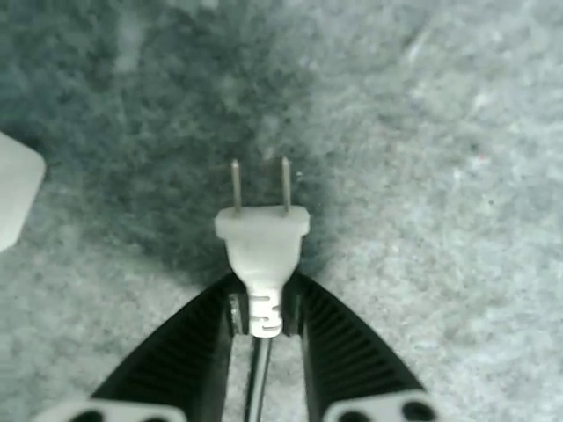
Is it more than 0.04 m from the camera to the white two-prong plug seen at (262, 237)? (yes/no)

Yes.

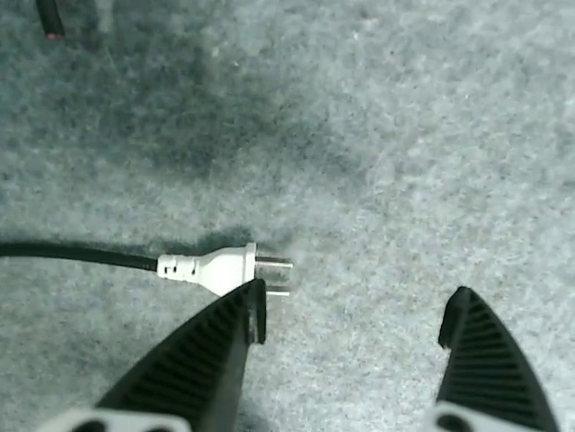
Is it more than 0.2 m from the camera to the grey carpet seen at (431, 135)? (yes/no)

No.

